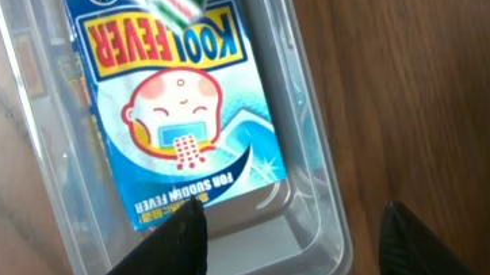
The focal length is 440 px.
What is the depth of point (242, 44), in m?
0.28
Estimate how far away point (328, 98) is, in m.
0.33
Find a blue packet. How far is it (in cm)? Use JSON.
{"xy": [180, 109], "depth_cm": 27.2}
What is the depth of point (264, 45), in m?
0.31
